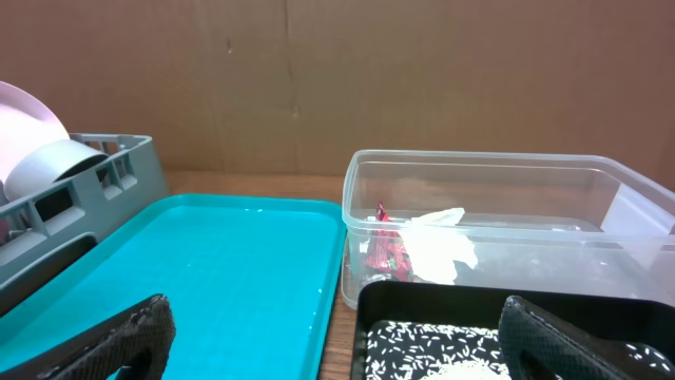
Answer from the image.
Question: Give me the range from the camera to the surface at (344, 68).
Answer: 55 cm

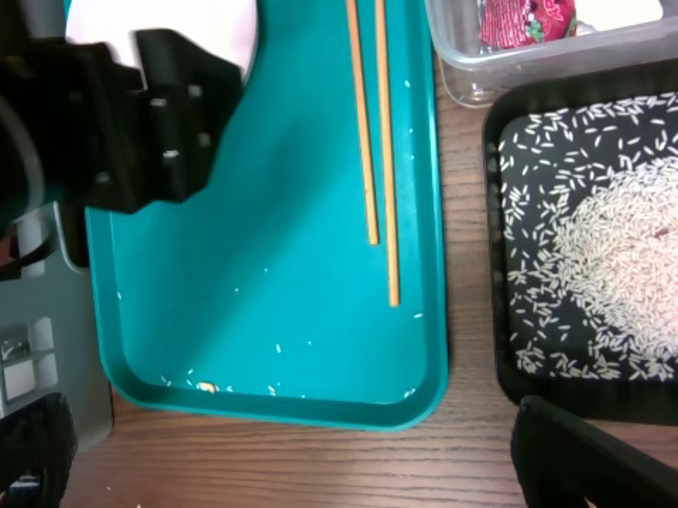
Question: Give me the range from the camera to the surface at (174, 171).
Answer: 19 cm

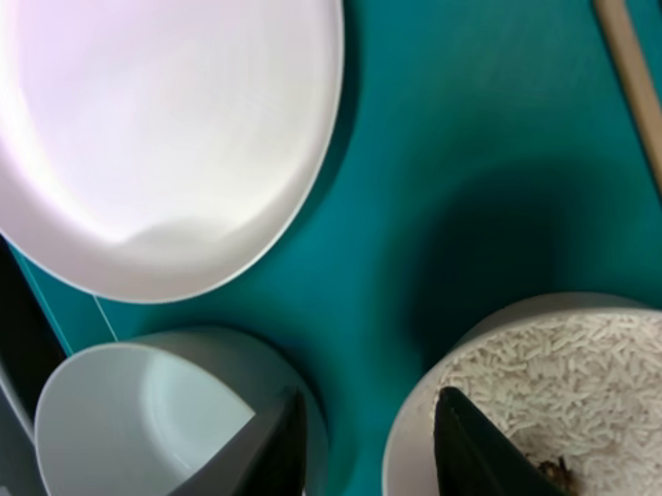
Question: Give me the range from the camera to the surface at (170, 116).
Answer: 18 cm

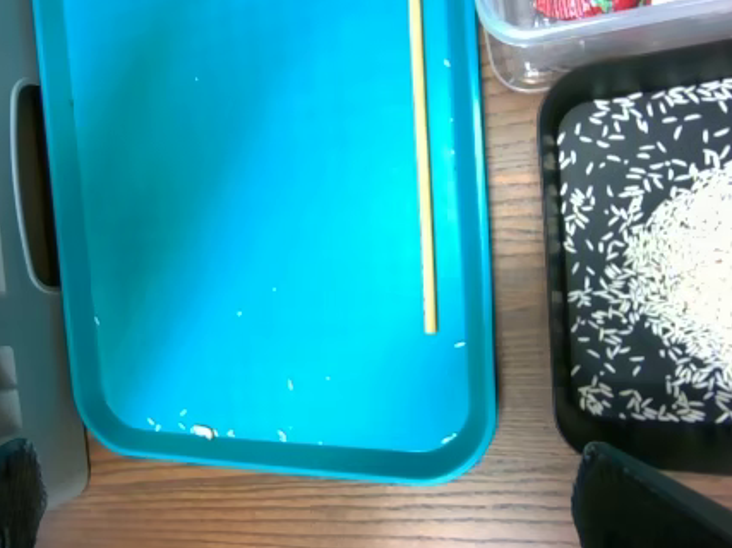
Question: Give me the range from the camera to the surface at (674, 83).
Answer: 28 cm

